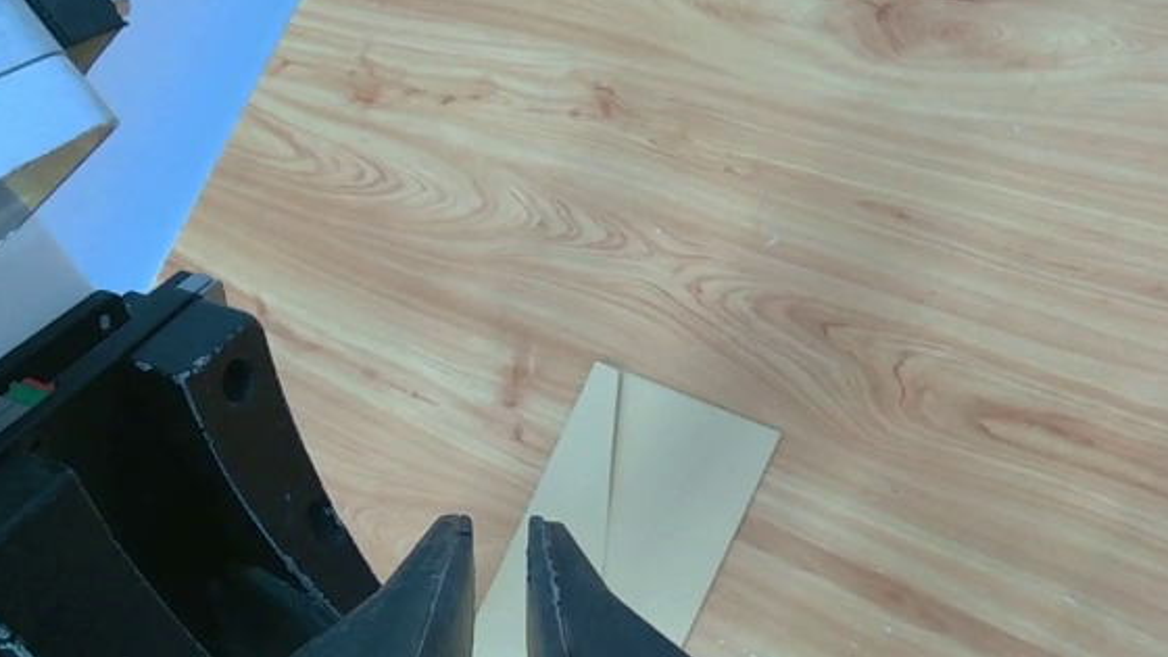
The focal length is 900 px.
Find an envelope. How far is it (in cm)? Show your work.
Position in the image: (658, 466)
Opposite edges: (530, 507), (708, 590)
Span in pixels = sqrt((708 - 530)^2 + (590 - 507)^2) = 196 px
True span: about 10.7 cm
Distance = focal length * true span / span in pixels = 900 * 10.7 / 196 = 49.1 cm
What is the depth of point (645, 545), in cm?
46.9
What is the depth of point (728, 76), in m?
0.51
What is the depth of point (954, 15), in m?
0.47
